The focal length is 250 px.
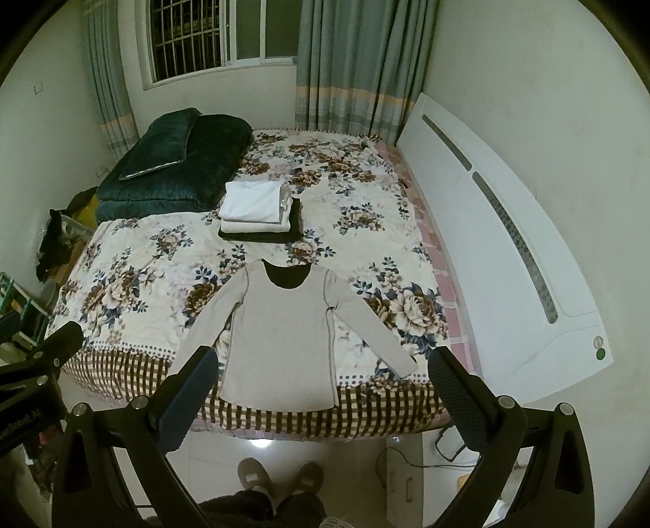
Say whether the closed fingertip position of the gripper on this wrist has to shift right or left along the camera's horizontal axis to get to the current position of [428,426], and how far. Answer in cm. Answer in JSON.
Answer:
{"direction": "right", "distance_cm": 33.6}

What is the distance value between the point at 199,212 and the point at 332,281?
0.729 metres

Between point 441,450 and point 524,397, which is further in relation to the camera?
point 441,450

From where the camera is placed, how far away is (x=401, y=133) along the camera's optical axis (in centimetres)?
173.4

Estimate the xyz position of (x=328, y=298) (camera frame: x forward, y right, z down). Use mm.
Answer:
(882, 16, 82)

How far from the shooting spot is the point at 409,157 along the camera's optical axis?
61.08 inches

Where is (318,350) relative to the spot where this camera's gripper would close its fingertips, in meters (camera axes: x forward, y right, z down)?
(0.632, -0.018, 0.198)

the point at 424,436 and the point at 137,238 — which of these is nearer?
the point at 424,436

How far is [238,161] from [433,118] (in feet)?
4.058

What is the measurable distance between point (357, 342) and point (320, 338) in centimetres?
12.2

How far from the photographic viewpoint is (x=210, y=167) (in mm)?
1081

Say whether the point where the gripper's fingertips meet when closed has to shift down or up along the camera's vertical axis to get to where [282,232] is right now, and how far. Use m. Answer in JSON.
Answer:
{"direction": "up", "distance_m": 0.205}

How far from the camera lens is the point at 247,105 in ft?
5.391

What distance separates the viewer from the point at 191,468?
32.09 inches

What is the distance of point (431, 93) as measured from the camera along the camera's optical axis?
1287mm

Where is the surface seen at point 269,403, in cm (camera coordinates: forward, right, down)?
(64.9, -16.0, 37.1)

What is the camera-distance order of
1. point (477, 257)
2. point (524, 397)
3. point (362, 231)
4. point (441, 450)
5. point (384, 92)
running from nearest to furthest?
1. point (524, 397)
2. point (441, 450)
3. point (477, 257)
4. point (362, 231)
5. point (384, 92)

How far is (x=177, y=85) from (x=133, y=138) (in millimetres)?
706

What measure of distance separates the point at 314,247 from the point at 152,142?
1160mm

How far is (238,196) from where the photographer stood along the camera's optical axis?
87.6cm

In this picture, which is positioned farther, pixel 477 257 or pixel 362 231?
pixel 362 231

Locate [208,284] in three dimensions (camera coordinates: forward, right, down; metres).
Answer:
(0.862, -0.430, 0.035)

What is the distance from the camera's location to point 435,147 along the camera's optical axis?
48.88 inches

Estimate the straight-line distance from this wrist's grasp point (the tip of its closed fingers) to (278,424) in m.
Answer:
0.662

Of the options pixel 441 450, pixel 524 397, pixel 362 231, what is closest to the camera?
pixel 524 397

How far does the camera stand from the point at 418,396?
696mm

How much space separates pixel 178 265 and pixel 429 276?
1.033 meters
